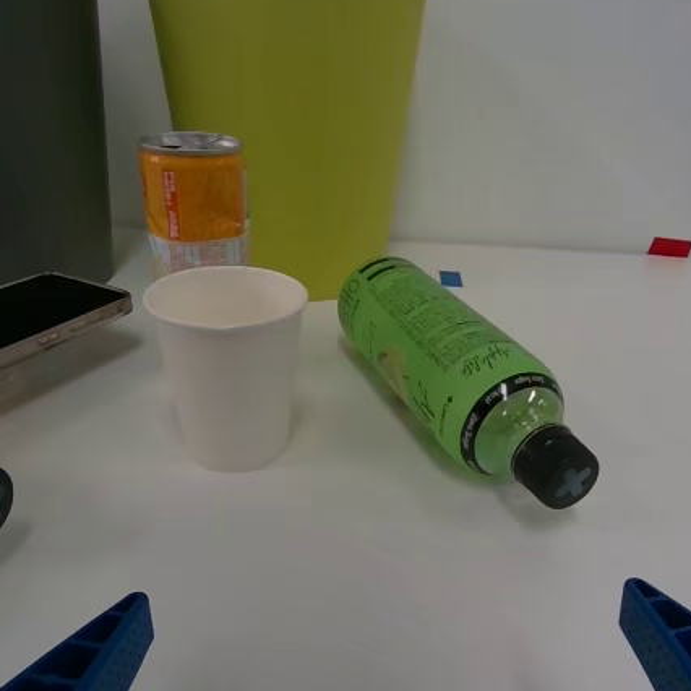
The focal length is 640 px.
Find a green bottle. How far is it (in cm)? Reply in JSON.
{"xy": [487, 403], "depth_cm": 28.4}
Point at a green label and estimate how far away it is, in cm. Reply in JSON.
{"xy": [433, 351], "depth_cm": 31.5}
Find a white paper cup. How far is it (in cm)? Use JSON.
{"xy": [231, 356], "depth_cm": 26.6}
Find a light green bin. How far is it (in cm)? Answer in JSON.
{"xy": [317, 70], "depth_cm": 39.9}
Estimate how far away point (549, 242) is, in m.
0.66
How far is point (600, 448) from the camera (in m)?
0.35
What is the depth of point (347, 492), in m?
0.30
